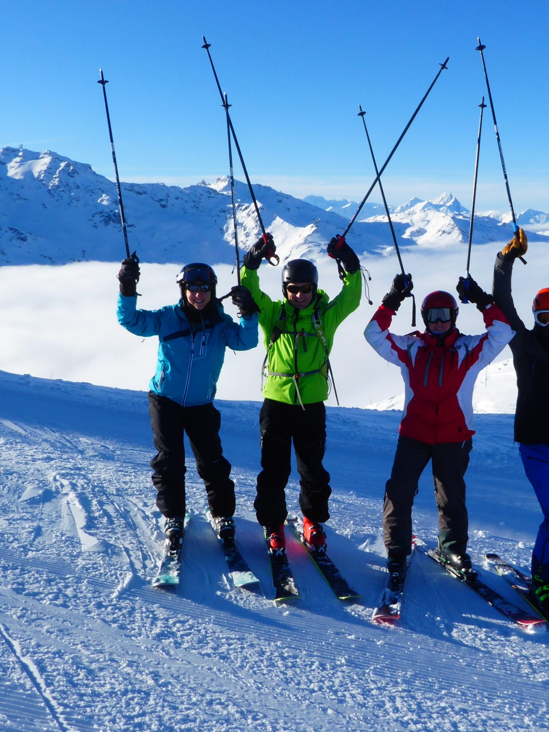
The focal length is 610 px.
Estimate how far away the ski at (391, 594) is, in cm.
332.2
